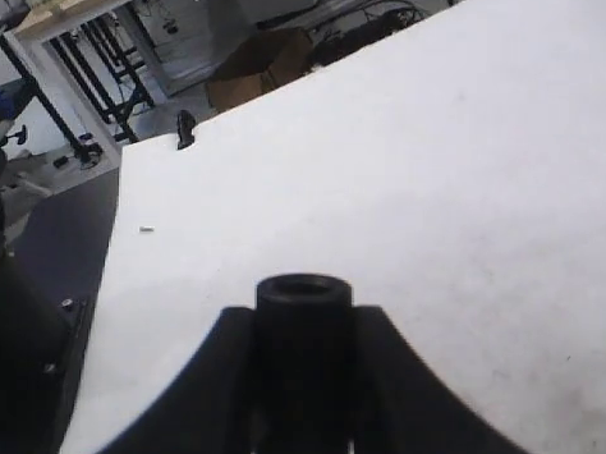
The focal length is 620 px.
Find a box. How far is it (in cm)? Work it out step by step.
Location: (272, 58)
Endpoints: (207, 89), (309, 41)
Span in pixels = √((309 - 207)² + (89 - 41)²) = 113 px
Physical span ≈ 41.3 cm
Depth = focal length · physical span / span in pixels = 620 · 41.3 / 113 = 226.6 cm
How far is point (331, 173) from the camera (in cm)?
55.0
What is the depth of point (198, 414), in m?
0.079
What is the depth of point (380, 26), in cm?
211.2
